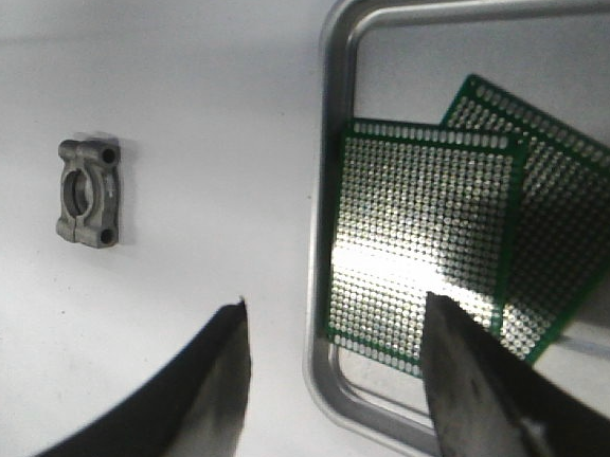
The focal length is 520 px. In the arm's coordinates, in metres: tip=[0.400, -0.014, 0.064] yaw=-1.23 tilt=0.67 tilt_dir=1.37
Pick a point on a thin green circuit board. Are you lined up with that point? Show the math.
Thin green circuit board: at (428, 200)
Where the gripper would land, going straight down: (436, 292)
Error right in the picture ≈ -0.002 m
Error up in the picture ≈ 0.028 m
Picture right, in the arm's axes = (cos(yaw), sin(yaw)) = (cos(-1.23), sin(-1.23)) = (0.334, -0.942)
Picture up, in the arm's axes = (-sin(yaw), cos(yaw)) = (0.942, 0.334)
Move = error right × picture right + error up × picture up = -0.002 × (0.334, -0.942) + 0.028 × (0.942, 0.334) = (0.026, 0.011) m
Goal = tip + move = (0.400, -0.014) + (0.026, 0.011) = (0.426, -0.003) m
Distance to move = √(0.026² + 0.011²) = 0.028 m
Lined up (within 0.02 m)? 0.028 ≥ 0.02, so no
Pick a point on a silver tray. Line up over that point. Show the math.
Silver tray: at (567, 33)
Where the gripper would land, going straight down: (436, 292)
Error right in the picture ≈ 0.038 m
Error up in the picture ≈ 0.071 m
Picture right, in the arm's axes = (cos(yaw), sin(yaw)) = (cos(-1.23), sin(-1.23)) = (0.334, -0.942)
Picture up, in the arm's axes = (-sin(yaw), cos(yaw)) = (0.942, 0.334)
Move = error right × picture right + error up × picture up = 0.038 × (0.334, -0.942) + 0.071 × (0.942, 0.334) = (0.080, -0.012) m
Goal = tip + move = (0.400, -0.014) + (0.080, -0.012) = (0.480, -0.026) m
Distance to move = √(0.080² + (-0.012)²) = 0.081 m
Lined up to begin with (within 0.02 m)? 0.081 ≥ 0.02, so no
